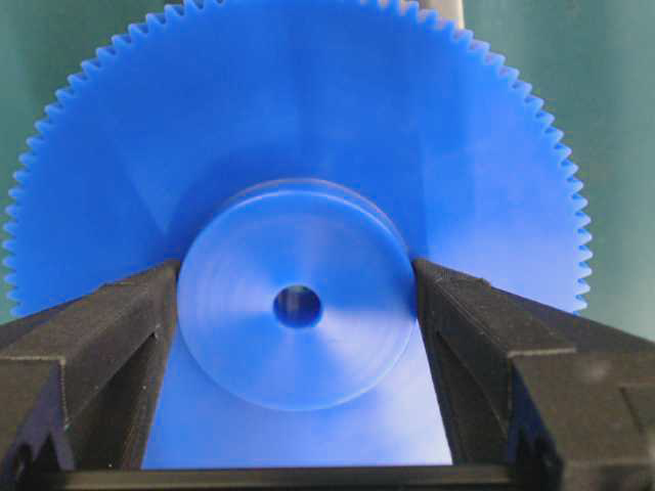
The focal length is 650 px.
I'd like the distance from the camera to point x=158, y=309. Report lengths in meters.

0.145 meters, roughly.

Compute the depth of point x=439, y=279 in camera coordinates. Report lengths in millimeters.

About 138 millimeters from the camera.

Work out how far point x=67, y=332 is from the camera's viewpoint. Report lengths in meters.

It's about 0.110 meters away.

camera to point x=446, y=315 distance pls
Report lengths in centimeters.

The camera is 13.0 centimeters from point x=446, y=315.

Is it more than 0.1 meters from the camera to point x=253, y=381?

yes

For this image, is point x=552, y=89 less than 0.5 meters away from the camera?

yes

